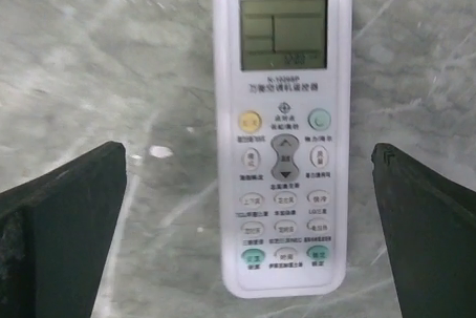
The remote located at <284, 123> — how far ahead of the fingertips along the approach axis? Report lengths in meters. 0.018 meters
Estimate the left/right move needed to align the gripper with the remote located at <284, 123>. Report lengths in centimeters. Right: 1.3 centimeters
